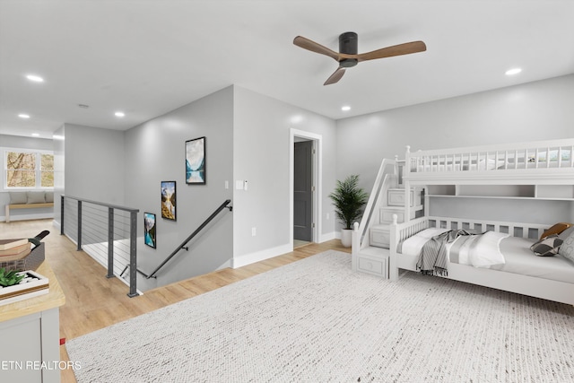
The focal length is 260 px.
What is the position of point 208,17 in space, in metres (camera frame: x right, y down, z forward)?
(-0.66, -1.45, 2.21)

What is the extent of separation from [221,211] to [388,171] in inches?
122

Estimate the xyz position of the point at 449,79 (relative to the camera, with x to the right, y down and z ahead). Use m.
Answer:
(2.16, -1.49, 3.51)

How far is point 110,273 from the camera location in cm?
329

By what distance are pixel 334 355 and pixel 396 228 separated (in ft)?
5.93

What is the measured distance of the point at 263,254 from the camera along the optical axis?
13.4ft

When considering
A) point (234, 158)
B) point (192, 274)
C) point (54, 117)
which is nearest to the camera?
point (234, 158)

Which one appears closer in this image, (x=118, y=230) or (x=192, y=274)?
(x=192, y=274)

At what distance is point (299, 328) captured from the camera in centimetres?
219

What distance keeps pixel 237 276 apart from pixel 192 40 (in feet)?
8.85

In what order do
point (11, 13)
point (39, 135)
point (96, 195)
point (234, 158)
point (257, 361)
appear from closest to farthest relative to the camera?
point (257, 361) → point (11, 13) → point (234, 158) → point (96, 195) → point (39, 135)

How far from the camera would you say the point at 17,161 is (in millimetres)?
7695

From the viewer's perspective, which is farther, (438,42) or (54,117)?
(54,117)

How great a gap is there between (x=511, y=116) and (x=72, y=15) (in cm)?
522

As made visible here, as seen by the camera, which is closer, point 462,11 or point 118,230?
point 462,11

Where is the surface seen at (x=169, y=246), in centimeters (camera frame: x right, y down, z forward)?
(-222, 104, 501)

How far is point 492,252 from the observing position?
8.75ft

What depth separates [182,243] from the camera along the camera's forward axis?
443 centimetres

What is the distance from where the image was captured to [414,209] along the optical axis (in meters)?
3.98

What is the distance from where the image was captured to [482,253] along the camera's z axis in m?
2.68

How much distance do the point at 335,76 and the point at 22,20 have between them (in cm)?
279

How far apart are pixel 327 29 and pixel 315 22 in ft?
0.52

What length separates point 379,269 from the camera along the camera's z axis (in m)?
3.30
